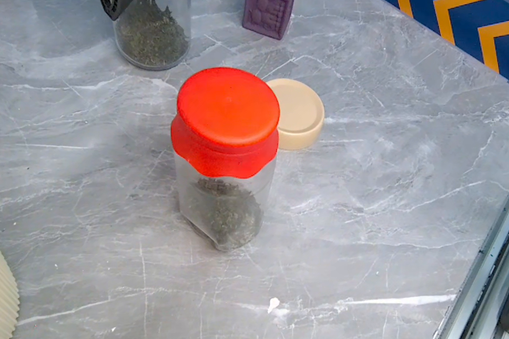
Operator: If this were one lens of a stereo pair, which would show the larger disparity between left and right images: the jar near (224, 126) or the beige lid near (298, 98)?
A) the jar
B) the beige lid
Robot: A
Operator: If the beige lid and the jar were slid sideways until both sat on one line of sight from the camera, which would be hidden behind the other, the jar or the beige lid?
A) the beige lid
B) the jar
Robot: A
